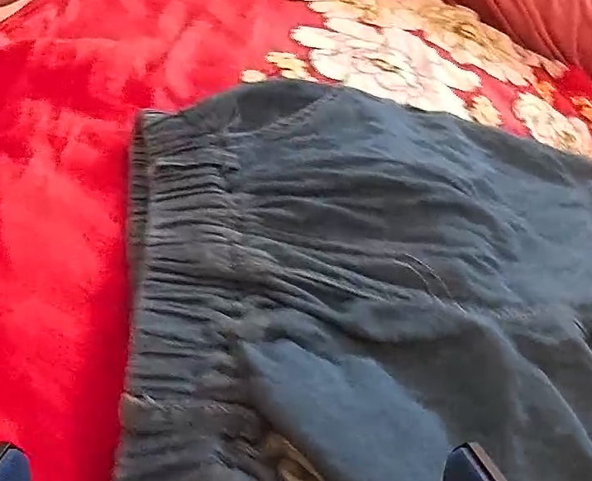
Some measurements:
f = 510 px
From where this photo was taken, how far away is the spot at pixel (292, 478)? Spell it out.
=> thirteen centimetres
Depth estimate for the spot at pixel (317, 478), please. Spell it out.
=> thirteen centimetres
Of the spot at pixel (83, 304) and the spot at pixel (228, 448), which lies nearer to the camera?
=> the spot at pixel (228, 448)
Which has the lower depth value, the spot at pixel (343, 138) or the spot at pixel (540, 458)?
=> the spot at pixel (540, 458)
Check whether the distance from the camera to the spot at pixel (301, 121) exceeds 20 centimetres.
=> yes
